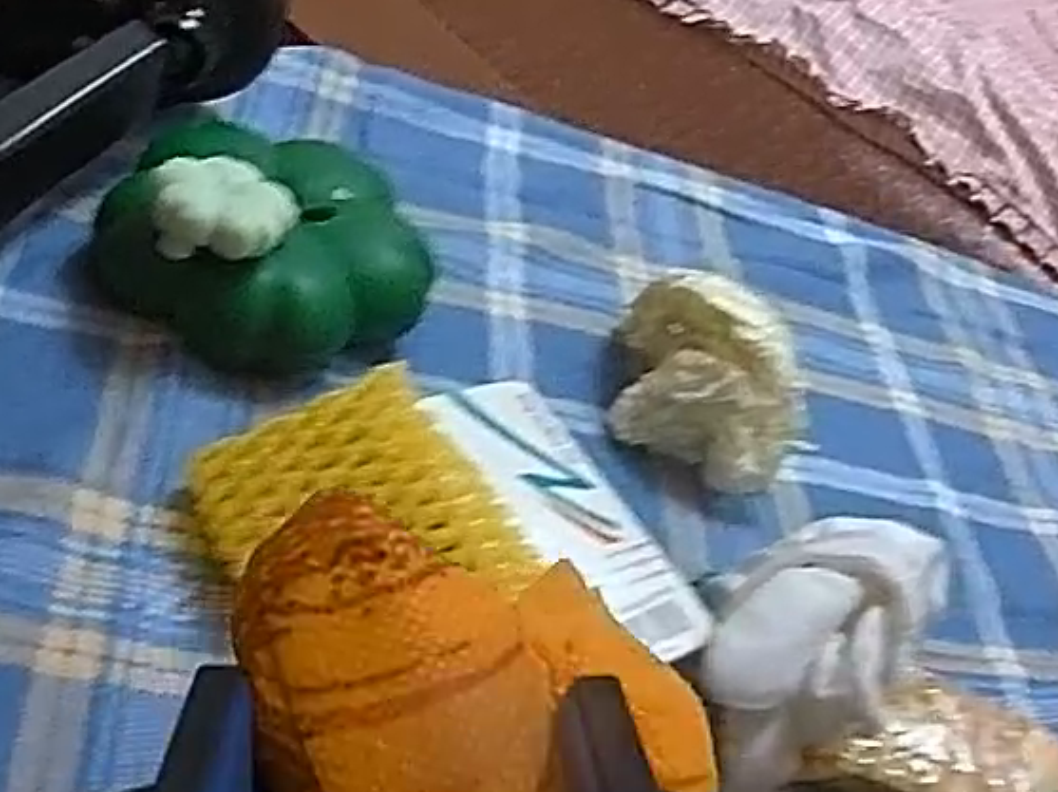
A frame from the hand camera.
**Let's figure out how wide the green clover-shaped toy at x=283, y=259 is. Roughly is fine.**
Around 4 inches, I'd say.

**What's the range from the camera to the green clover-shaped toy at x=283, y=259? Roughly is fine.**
12 inches or so.

